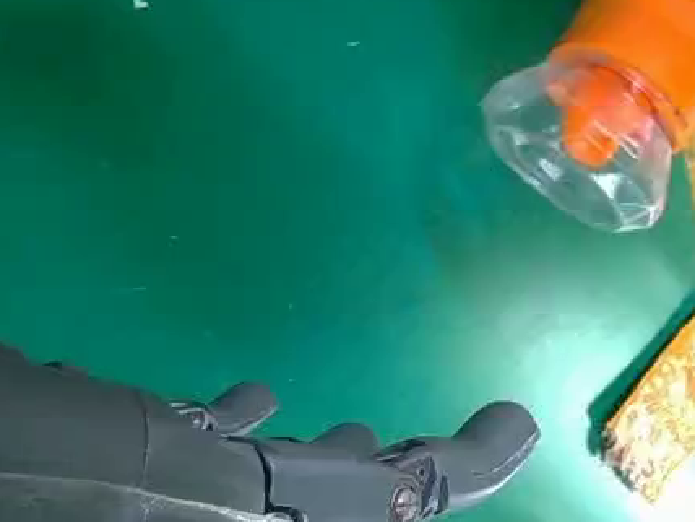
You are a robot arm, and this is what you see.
viewer distance to the point at <423, 54>: 21.5 cm
true distance the point at <423, 54> to the point at <111, 96>: 9.4 cm
3D dist the point at <247, 230> to the point at <474, 335>: 12.1 cm
the point at <247, 230> distance from viewpoint: 20.7 cm
the point at <474, 335> depth: 28.7 cm
farther from lens, the point at <453, 20> or the point at <242, 49>: the point at <453, 20>
the point at <111, 96> z distance from camera: 17.0 cm
